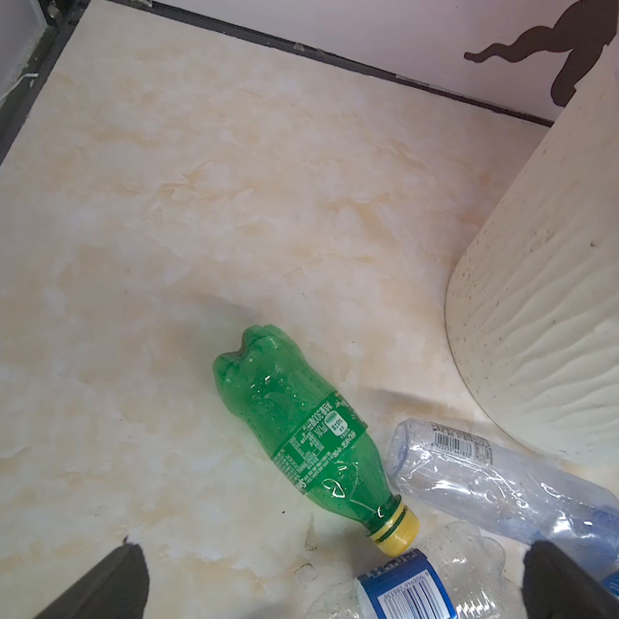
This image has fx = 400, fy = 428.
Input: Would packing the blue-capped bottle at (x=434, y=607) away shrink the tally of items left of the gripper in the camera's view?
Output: no
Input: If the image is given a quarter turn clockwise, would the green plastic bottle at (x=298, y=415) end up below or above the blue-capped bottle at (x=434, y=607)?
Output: above
